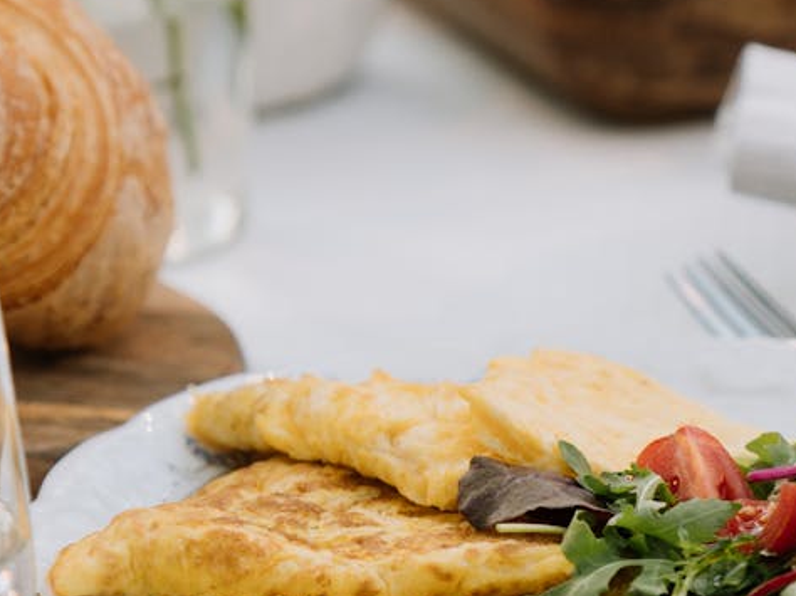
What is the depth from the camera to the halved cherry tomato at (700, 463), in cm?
95.7
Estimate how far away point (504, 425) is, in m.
0.99
